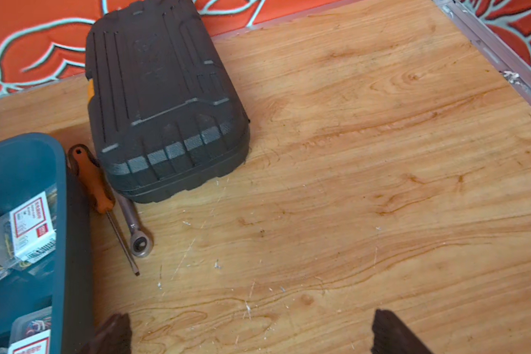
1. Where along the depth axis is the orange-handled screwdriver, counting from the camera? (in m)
The camera sees the orange-handled screwdriver at a depth of 0.327 metres.
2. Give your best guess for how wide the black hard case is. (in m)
The black hard case measures 0.136 metres across.
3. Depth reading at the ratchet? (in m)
The camera is separated from the ratchet by 0.303 metres.
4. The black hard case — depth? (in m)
From the lens, the black hard case is about 0.304 metres away.
